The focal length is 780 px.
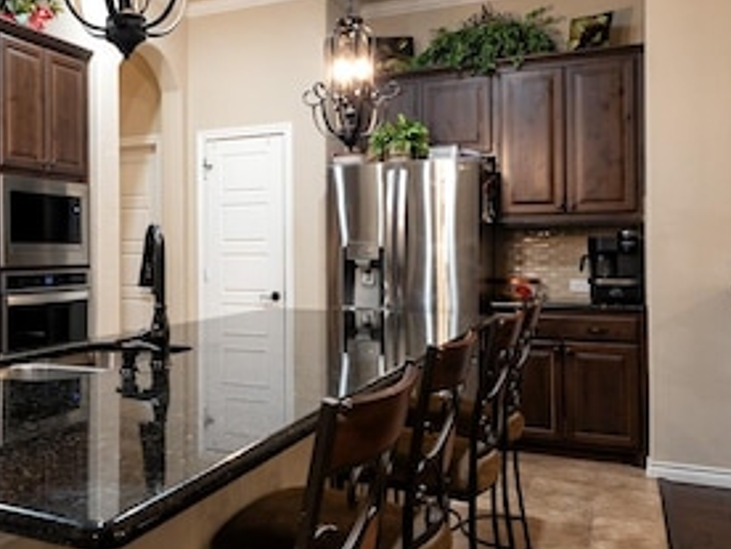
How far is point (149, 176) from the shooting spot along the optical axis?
5.98m

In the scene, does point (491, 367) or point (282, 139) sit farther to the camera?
point (282, 139)

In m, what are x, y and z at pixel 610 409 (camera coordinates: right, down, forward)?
(1.36, 0.78, 5.07)

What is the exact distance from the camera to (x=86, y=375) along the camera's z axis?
72.1 inches

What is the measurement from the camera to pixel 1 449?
1.10m

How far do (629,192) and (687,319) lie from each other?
0.87 meters

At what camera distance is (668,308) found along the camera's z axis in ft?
15.8

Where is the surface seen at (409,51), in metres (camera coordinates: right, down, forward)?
(0.27, -1.60, 5.76)

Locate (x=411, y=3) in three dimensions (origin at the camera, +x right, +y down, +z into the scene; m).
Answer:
(0.30, -1.99, 5.90)

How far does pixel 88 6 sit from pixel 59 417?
12.7ft

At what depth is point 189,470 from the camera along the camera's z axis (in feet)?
3.39

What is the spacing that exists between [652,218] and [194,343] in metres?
3.21

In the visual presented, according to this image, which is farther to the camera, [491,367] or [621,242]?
[621,242]

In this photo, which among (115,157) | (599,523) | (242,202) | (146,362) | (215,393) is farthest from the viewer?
(242,202)

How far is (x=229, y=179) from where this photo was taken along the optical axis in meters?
5.66

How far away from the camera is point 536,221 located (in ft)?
17.7

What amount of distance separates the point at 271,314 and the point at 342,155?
2.43m

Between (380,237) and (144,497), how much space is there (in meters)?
4.32

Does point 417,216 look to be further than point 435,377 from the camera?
Yes

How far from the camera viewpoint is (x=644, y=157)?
500 centimetres

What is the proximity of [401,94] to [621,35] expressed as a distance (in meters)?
1.41

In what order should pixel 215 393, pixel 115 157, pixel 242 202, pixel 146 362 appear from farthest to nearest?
1. pixel 242 202
2. pixel 115 157
3. pixel 146 362
4. pixel 215 393

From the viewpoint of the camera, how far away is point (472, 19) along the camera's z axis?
566 centimetres
